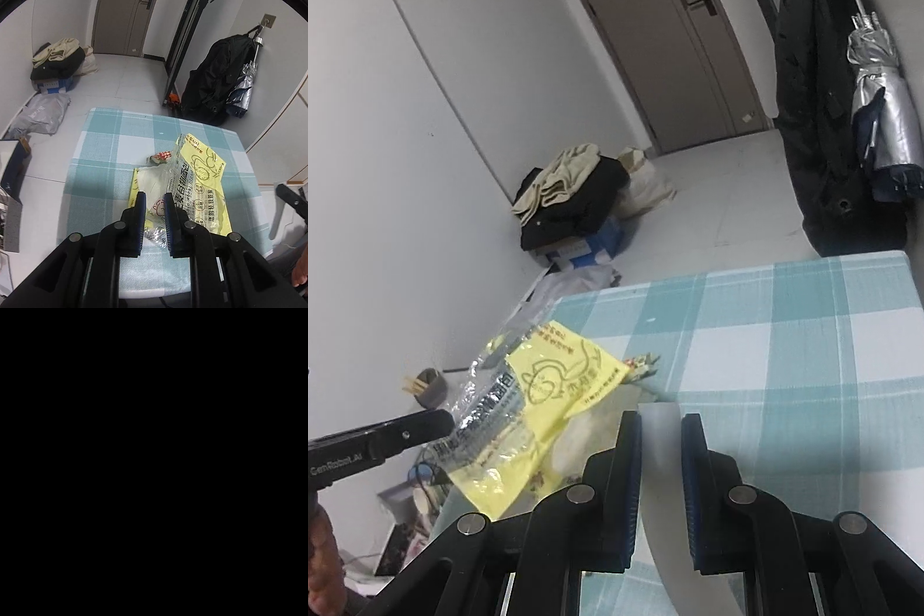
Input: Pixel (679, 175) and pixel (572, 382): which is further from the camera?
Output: Pixel (679, 175)
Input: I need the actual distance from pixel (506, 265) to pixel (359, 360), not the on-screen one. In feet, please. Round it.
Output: 2 feet
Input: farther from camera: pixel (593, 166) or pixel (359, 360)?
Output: Pixel (593, 166)
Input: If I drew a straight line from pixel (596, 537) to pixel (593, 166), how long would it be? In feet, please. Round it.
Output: 5 feet
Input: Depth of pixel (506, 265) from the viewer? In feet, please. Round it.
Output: 5 feet
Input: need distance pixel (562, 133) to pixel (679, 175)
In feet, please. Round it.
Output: 2 feet
